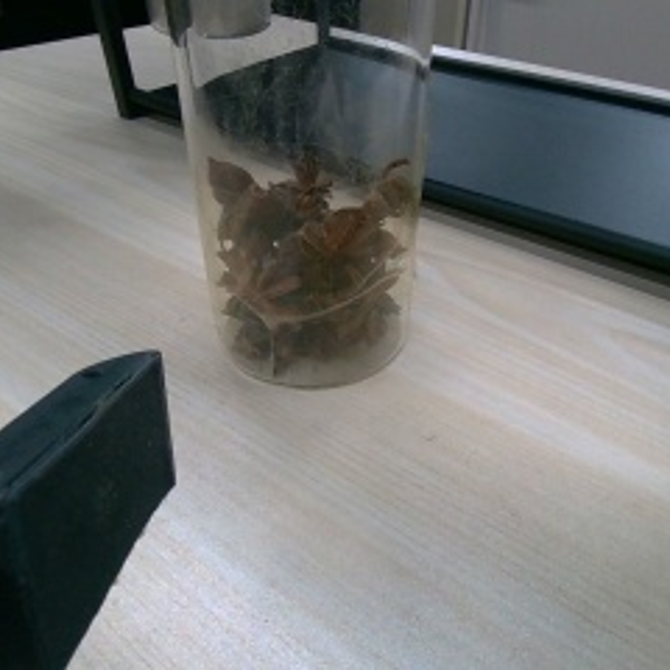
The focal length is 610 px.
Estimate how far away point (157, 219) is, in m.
0.27
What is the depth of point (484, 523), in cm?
15.1
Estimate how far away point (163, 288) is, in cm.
22.6
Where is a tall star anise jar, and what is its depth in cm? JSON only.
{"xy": [302, 73], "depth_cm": 13.6}
